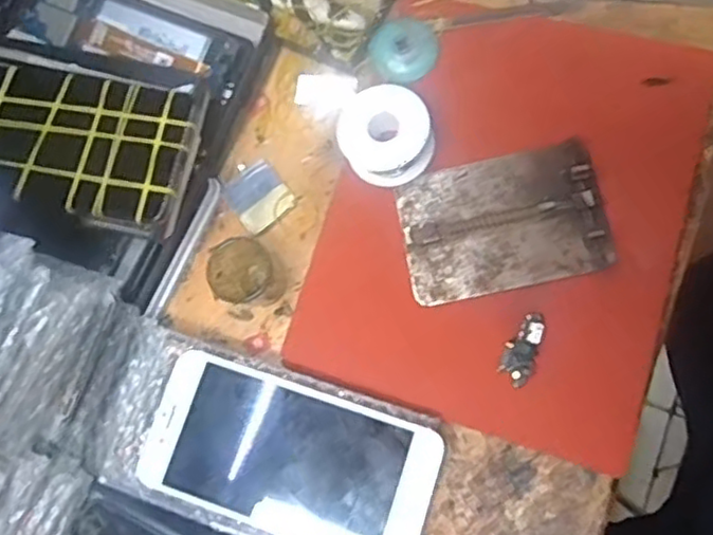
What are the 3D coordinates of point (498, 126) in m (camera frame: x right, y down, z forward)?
(0.092, -0.091, 0.446)

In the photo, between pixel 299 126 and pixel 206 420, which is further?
pixel 299 126

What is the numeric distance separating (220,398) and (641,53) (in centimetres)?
32.2

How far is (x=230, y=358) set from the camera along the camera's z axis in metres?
0.410

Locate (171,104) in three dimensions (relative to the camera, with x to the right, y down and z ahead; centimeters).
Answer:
(-10.1, -9.0, 38.9)

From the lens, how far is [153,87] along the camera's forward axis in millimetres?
396

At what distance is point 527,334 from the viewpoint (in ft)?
1.314

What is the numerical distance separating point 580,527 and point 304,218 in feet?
0.783

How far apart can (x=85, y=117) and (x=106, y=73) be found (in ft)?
0.103

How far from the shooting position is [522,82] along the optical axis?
439 millimetres

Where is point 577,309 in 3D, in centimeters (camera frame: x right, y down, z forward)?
(13.8, 2.6, 43.9)

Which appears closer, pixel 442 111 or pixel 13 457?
pixel 13 457

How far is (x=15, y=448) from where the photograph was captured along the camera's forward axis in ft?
1.226

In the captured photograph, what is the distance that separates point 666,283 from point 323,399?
0.204 metres

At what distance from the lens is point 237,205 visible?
0.457m

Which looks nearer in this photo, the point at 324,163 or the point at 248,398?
the point at 248,398

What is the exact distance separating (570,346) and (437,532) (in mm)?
136

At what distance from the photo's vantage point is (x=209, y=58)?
0.441 meters

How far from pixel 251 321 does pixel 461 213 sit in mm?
145

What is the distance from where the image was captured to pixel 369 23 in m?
0.446

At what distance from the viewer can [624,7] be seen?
0.430 meters
